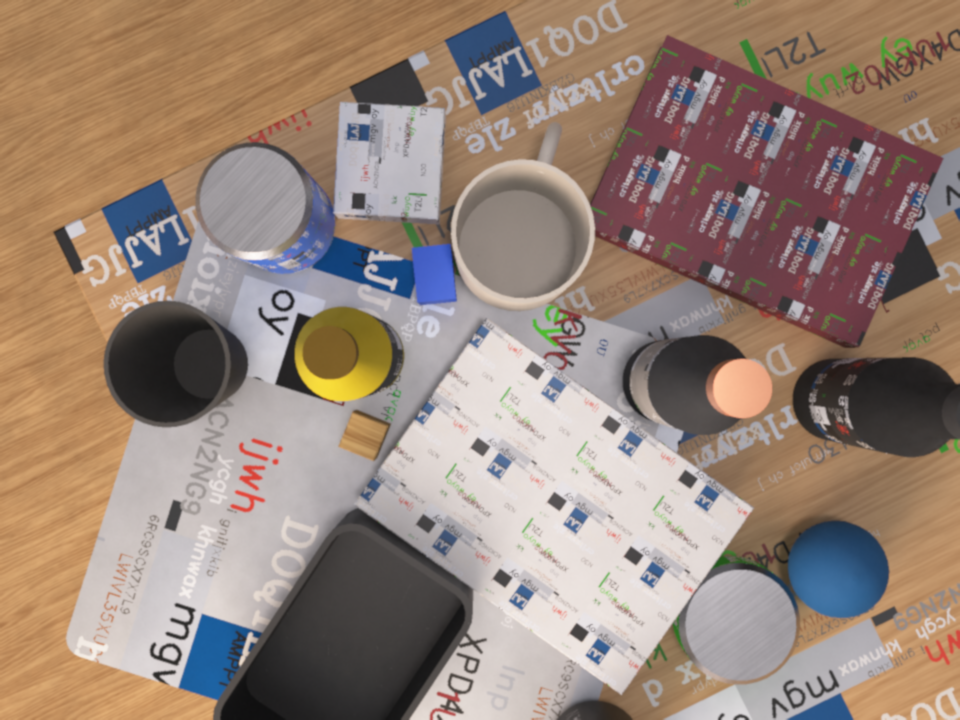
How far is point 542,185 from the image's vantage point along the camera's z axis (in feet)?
2.372

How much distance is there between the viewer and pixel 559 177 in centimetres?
67.0

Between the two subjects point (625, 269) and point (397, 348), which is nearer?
point (397, 348)

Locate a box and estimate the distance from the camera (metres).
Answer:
(554, 506), 0.708 metres

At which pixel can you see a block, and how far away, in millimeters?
[434,274], 730 millimeters

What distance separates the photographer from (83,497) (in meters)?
1.420

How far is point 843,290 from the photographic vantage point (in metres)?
0.737

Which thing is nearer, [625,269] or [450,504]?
[450,504]

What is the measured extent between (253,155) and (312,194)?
1.71 inches

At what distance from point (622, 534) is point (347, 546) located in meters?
0.200

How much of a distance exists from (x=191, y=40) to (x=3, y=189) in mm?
324

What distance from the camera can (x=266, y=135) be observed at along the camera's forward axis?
0.766 m

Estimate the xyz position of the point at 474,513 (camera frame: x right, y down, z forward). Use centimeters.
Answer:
(-0.4, 10.3, 70.8)

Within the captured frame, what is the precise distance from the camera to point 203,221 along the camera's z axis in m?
0.657

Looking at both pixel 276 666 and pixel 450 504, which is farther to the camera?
pixel 276 666

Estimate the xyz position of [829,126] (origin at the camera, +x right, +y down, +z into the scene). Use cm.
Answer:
(24.5, -16.4, 73.8)

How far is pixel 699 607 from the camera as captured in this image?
2.395ft

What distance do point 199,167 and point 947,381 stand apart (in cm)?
52.2

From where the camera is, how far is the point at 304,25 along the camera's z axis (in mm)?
1423
